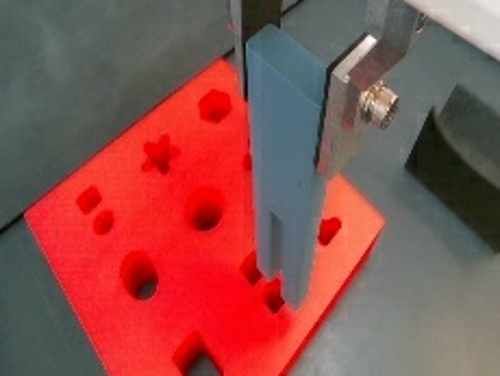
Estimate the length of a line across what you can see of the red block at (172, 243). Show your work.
Actual size ≈ 23.3 cm
Edges: (89, 162), (293, 361)
Size in the image = √((293 − 89)² + (361 − 162)²) = 285 px
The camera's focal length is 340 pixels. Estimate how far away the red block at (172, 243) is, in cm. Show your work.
Distance = focal length × actual size ÷ size in the image = 340 × 23.3 ÷ 285 = 27.8 cm
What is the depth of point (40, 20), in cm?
34.4
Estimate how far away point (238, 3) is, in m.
0.127
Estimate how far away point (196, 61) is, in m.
0.445
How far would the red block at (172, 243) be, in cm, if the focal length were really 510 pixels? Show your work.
Distance = focal length × actual size ÷ size in the image = 510 × 23.3 ÷ 285 = 41.7 cm
